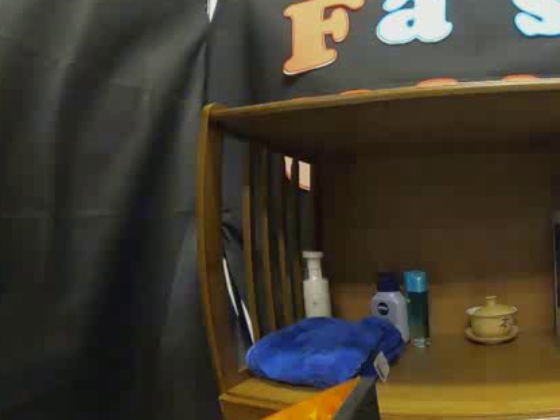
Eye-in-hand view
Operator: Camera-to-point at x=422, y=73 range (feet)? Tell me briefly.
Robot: 4.5 ft or so.
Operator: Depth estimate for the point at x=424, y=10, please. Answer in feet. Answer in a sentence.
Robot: The camera is 4.6 ft from the point at x=424, y=10.
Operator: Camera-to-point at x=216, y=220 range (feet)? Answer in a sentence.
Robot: I'd estimate 1.9 ft.
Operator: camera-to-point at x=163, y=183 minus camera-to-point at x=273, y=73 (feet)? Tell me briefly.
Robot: Roughly -1.0 ft.
